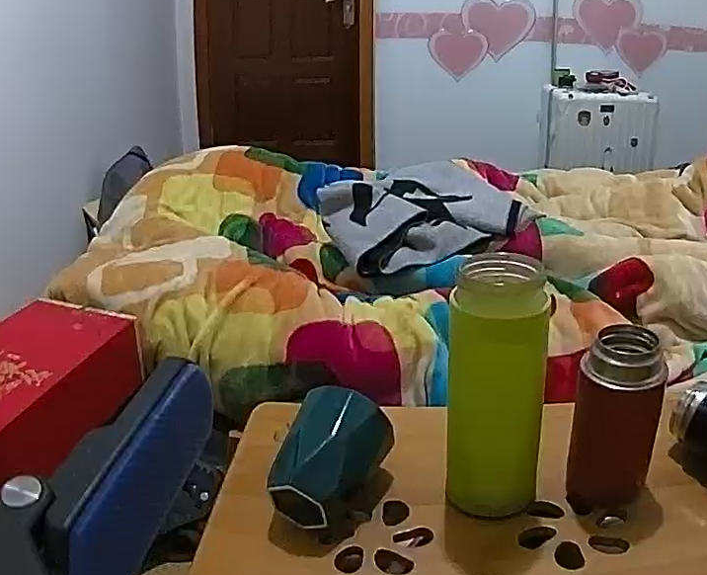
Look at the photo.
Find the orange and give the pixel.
no orange visible
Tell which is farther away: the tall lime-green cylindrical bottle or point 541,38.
point 541,38
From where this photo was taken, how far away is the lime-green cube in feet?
not in the image
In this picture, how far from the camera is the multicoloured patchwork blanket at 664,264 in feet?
2.6 feet
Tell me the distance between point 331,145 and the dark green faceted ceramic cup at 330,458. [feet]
9.0 feet
